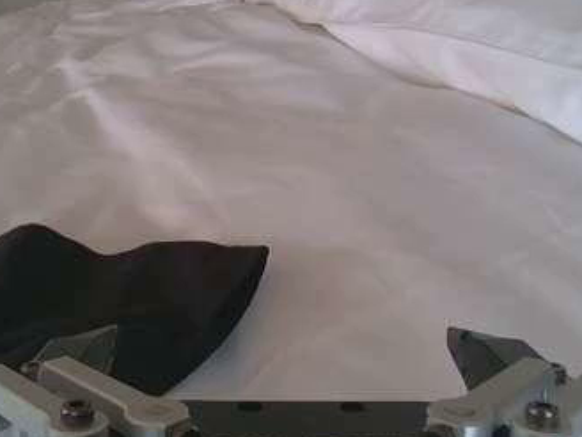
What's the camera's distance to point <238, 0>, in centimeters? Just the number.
103.1
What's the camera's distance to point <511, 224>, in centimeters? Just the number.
31.8
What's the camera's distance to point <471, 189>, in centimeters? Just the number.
35.0
